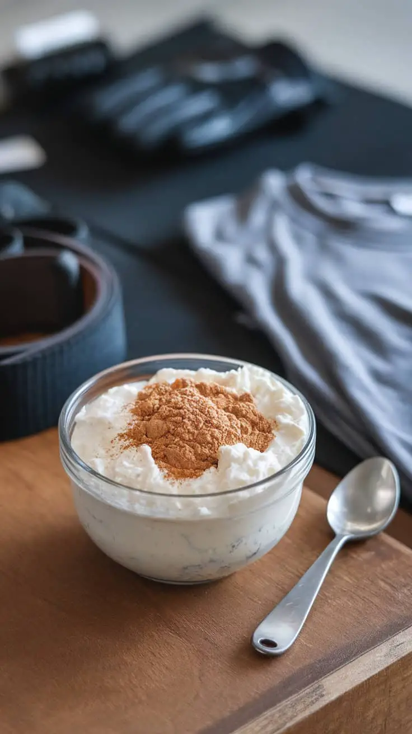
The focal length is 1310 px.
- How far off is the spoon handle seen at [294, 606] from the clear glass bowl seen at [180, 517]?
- About 0.081 meters
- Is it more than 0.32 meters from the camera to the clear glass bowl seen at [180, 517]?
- Yep
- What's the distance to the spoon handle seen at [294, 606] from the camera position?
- About 0.634 meters
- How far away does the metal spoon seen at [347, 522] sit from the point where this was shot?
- About 0.690 meters
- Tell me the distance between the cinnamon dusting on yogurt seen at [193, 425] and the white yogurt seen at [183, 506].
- About 0.052 meters
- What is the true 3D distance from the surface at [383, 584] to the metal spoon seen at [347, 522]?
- About 0.046 meters
